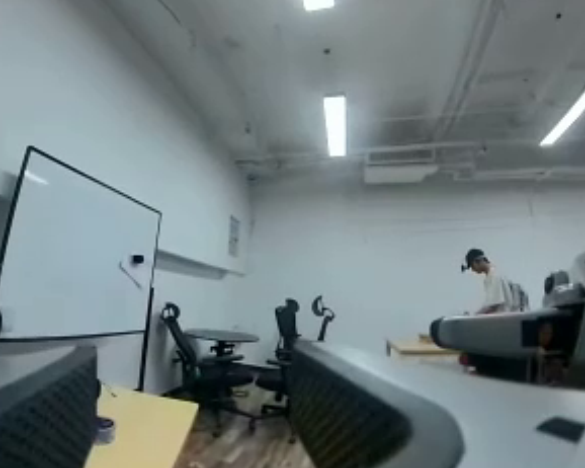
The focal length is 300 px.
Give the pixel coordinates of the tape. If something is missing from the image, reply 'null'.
(106,432)

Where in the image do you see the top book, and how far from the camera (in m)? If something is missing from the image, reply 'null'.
null

